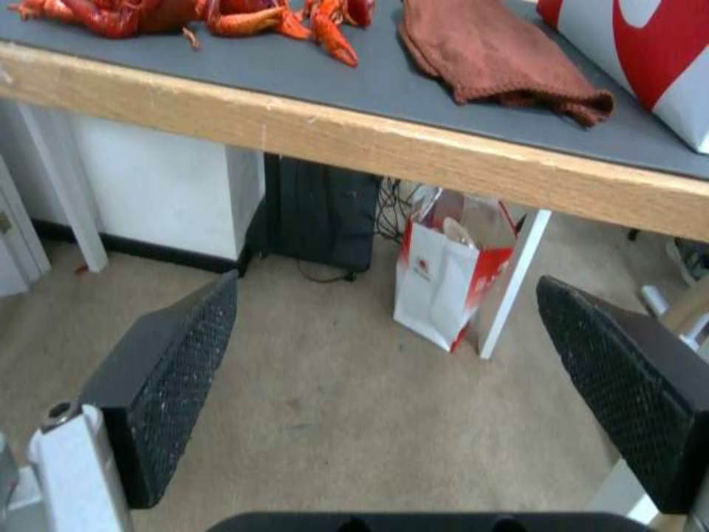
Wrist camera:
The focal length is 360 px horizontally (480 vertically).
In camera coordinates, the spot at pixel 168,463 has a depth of 7.6 centimetres.
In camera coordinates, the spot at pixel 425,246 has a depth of 101.8 centimetres.
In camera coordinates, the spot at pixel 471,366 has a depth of 111.1 centimetres.
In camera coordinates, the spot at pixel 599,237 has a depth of 159.2 centimetres.
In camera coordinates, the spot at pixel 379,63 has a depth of 26.4 centimetres.
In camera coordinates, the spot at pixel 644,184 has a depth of 19.5 centimetres.
